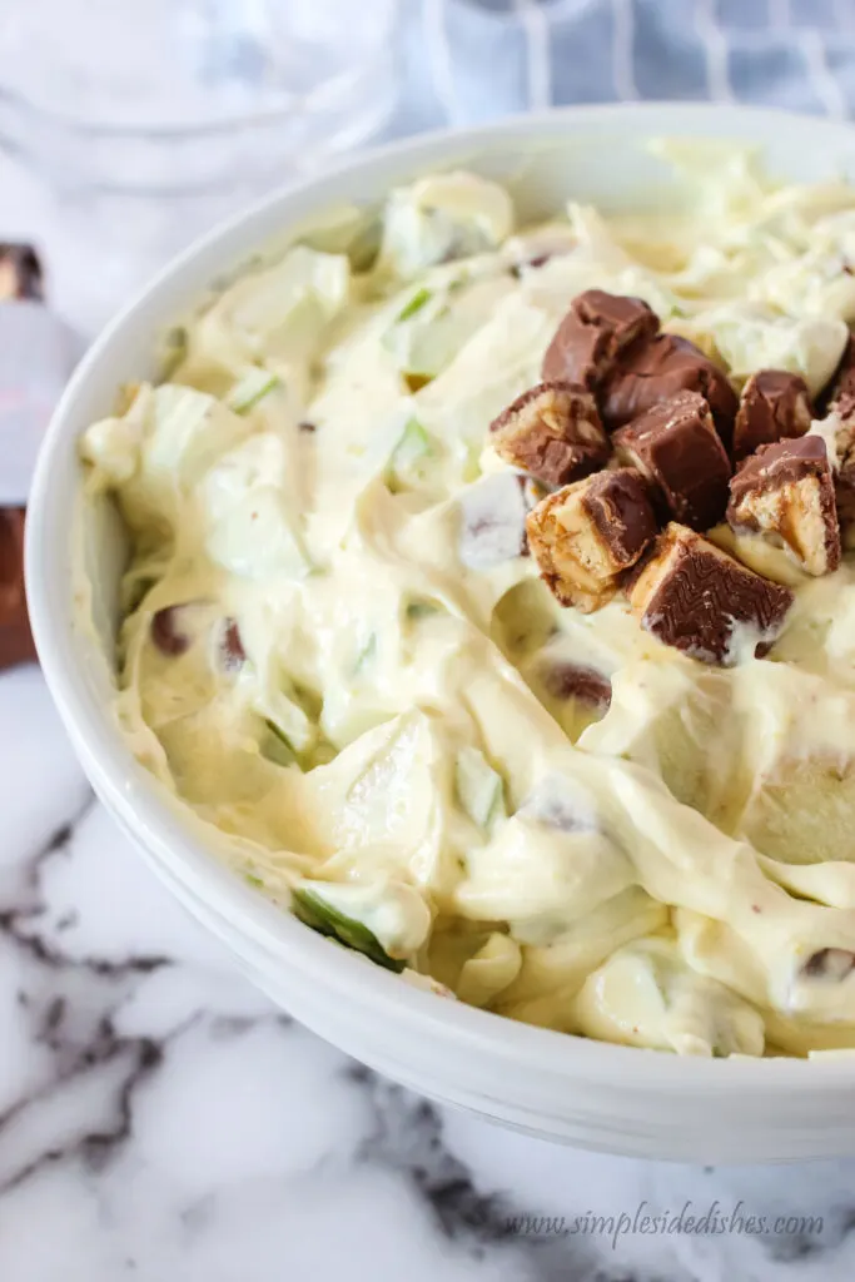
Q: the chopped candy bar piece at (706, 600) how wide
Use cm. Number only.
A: 1.7
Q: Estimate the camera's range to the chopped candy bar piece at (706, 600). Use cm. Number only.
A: 32.4
